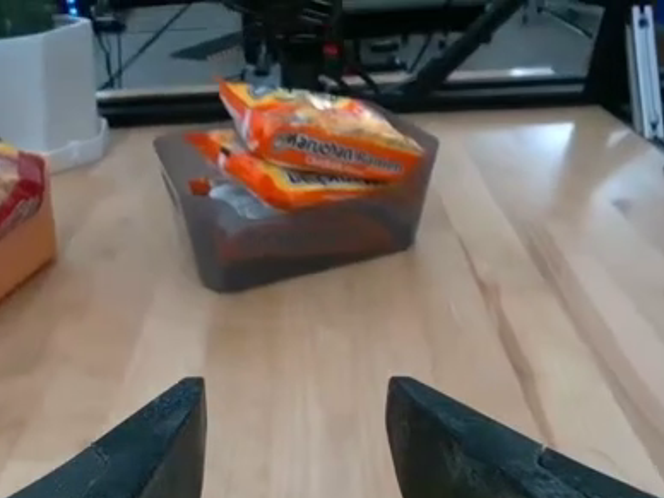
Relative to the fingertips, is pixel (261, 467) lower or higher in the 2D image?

Lower

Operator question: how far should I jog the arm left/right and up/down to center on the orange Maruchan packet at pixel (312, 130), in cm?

Right 3.0 centimeters; up 4.4 centimeters

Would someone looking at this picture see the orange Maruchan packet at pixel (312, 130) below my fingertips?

No

